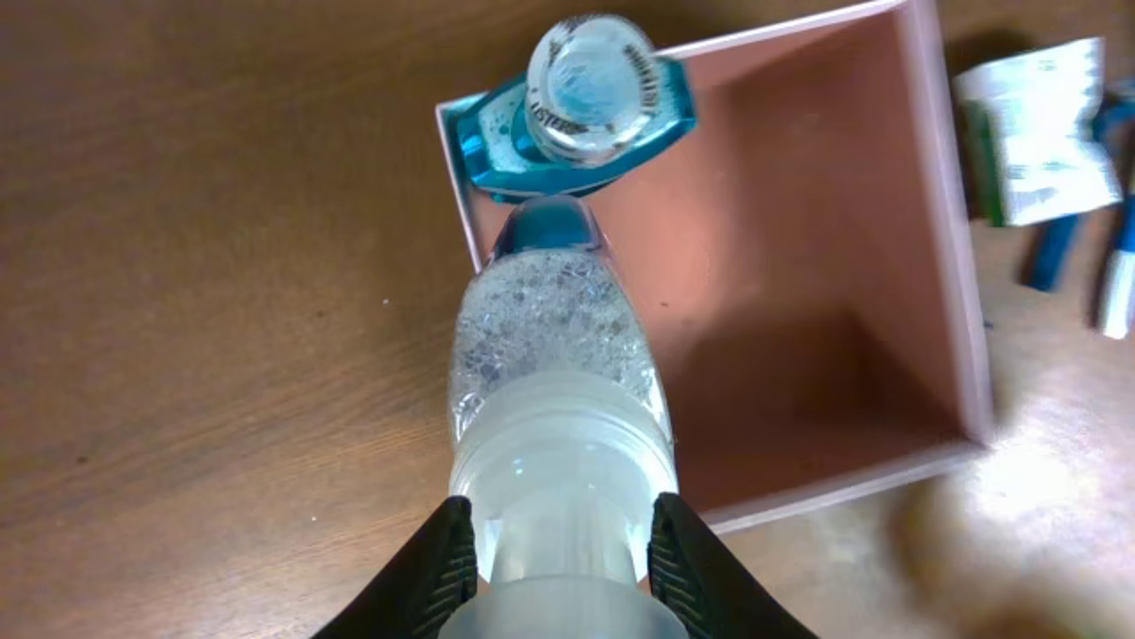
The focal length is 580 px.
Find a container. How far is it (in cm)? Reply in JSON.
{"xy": [786, 229], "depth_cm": 31.8}
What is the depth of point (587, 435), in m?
0.111
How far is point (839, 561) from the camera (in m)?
0.348
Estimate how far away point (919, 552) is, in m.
0.350
